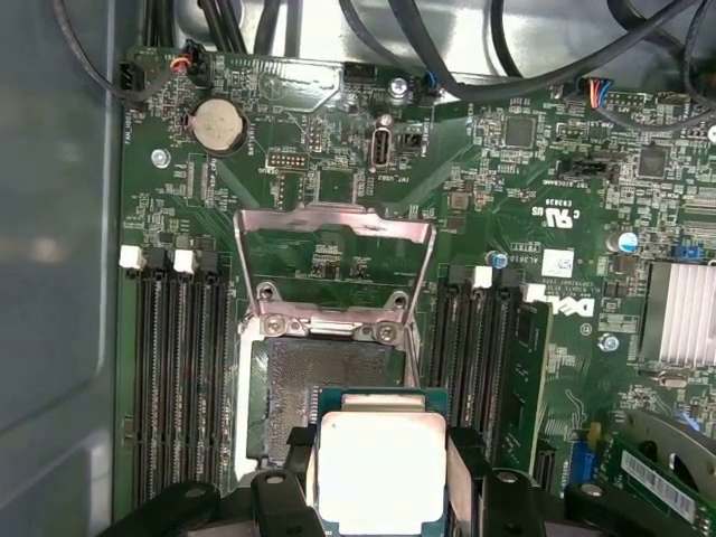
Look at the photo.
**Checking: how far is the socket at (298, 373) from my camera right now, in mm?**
about 188 millimetres

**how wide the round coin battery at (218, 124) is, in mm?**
about 22 millimetres

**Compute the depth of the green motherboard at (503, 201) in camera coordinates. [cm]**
about 18.9 centimetres

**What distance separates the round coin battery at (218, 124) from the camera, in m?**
about 0.177 metres

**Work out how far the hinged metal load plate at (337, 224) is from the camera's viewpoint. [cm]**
about 18.8 centimetres

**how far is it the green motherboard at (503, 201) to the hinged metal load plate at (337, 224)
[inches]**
about 2.8 inches

